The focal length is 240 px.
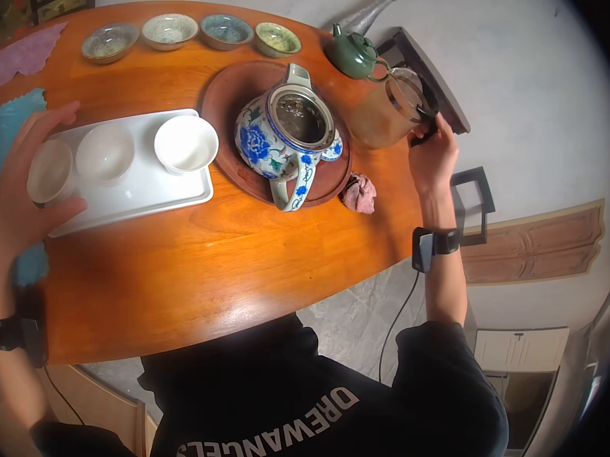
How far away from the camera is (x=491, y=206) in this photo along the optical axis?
1507mm

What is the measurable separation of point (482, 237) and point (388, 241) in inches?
61.60

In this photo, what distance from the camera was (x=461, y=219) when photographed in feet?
5.591

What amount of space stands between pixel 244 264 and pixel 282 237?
0.063 m

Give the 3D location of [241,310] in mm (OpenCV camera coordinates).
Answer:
(-74, 100, 263)

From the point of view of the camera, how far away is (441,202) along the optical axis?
1.024 ft

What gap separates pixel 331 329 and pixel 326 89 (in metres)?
1.218

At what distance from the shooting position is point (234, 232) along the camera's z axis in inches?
10.77

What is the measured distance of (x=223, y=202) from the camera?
27.1cm

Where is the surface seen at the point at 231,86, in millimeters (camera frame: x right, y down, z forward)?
(-97, -196, 269)

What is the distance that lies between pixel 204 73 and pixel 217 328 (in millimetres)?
350

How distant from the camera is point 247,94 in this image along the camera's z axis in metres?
0.285

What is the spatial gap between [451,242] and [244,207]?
315mm

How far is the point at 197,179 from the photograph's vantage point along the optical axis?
24.2 cm

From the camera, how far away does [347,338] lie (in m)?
1.309

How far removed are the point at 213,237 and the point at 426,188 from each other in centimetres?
30.9

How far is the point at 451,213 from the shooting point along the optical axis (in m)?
0.315

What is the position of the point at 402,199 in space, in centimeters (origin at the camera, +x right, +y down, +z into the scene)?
(21.8, -6.3, 48.8)

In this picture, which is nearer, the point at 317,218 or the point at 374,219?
the point at 317,218
